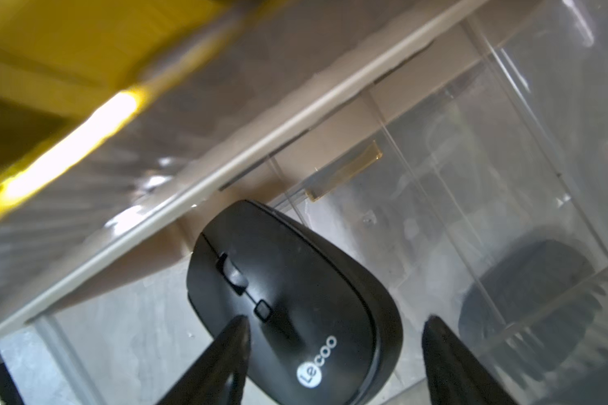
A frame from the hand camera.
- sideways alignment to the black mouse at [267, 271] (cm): 3 to the left
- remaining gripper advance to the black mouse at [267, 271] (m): 0.02
